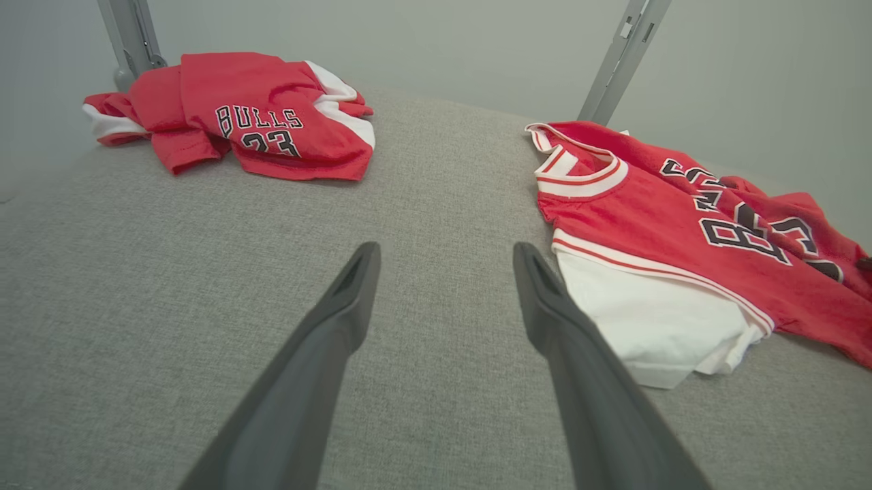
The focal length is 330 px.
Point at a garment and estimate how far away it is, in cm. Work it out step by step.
Position in the image: (259, 106)
Edges: (83, 107), (366, 120)
Size in the image = √((366 - 83)² + (120 - 107)²) = 283 px
Physical size ≈ 23.6 cm
Distance = focal length · physical size / size in the image = 330 · 23.6 / 283 = 27.5 cm
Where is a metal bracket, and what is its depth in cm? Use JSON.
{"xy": [140, 56], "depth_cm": 67.4}
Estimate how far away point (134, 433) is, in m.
0.14
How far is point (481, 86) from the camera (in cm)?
73.2
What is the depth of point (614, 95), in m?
0.72
